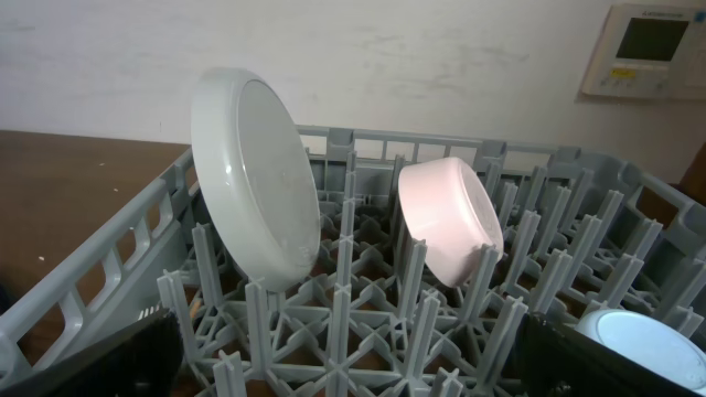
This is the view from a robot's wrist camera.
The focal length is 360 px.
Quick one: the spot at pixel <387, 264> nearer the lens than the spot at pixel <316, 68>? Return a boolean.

True

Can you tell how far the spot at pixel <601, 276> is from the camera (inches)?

14.9 inches.

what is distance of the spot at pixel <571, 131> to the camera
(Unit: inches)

23.5 inches.

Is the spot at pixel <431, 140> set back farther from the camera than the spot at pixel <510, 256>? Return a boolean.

True

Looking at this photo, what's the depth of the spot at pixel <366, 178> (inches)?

18.2 inches.

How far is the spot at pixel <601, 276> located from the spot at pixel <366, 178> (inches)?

11.1 inches.

